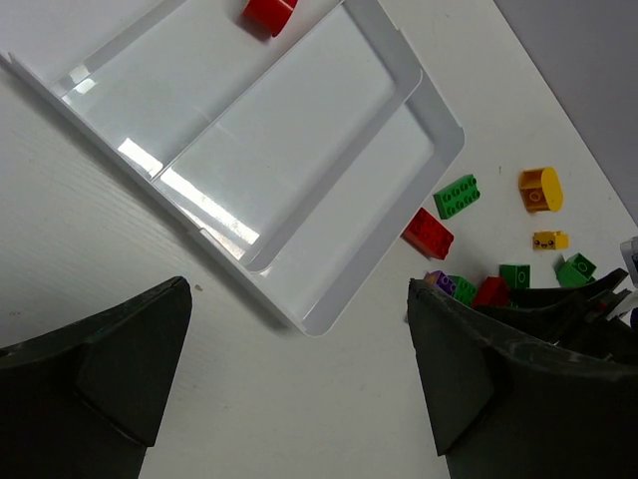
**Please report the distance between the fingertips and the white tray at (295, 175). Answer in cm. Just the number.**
21.9

